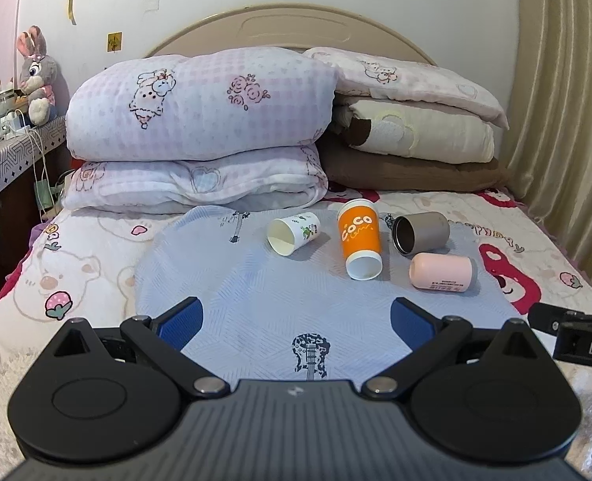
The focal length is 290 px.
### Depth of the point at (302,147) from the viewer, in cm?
approximately 68.4 centimetres

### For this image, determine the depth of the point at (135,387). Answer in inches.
approximately 2.1 inches

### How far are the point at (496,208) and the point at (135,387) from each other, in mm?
approximately 993 millimetres

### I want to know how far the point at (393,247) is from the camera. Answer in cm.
approximately 56.8 centimetres

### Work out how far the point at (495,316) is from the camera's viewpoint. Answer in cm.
approximately 40.9 centimetres

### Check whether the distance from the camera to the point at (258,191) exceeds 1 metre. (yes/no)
no

